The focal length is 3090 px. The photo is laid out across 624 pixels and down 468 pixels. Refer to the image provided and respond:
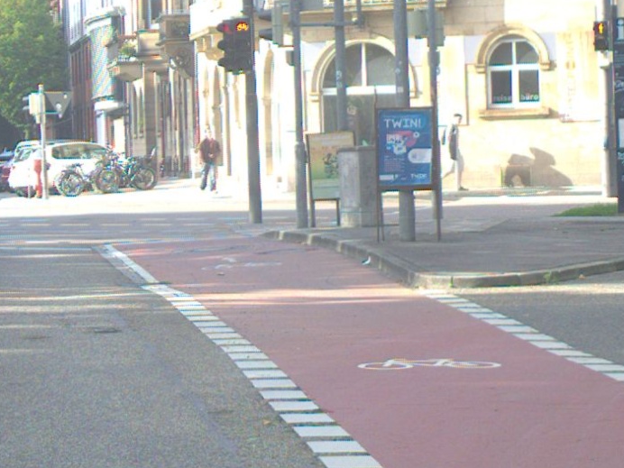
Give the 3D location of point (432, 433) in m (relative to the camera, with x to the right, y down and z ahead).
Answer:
(0.60, 1.00, 15.71)

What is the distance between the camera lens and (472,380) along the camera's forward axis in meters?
18.6

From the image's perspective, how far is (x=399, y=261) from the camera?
108 feet

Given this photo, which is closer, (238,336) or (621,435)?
(621,435)

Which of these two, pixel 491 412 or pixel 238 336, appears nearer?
pixel 491 412

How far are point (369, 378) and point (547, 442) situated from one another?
12.4 feet

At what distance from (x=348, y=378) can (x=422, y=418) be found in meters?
2.55

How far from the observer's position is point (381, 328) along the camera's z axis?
23.2 metres

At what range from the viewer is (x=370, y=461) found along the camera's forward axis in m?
14.4

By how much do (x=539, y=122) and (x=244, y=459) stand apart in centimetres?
6355

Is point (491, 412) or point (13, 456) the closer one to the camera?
point (13, 456)

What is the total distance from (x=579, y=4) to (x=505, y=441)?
6278cm

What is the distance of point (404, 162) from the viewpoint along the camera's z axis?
34907mm

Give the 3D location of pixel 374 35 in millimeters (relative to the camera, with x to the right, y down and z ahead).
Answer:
(1600, -5017, 78880)

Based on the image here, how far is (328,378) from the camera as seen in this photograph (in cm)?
1879

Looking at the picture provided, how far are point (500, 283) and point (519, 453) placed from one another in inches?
533

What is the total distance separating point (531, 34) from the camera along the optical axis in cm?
7784

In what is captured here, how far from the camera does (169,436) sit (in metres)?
15.3

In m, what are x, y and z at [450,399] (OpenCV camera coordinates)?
(0.77, 0.92, 17.40)

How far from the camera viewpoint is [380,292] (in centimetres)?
2787

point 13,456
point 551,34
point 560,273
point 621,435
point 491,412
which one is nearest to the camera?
point 13,456

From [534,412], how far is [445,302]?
31.4ft

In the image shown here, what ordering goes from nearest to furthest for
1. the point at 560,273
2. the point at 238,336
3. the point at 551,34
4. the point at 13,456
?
the point at 13,456, the point at 238,336, the point at 560,273, the point at 551,34
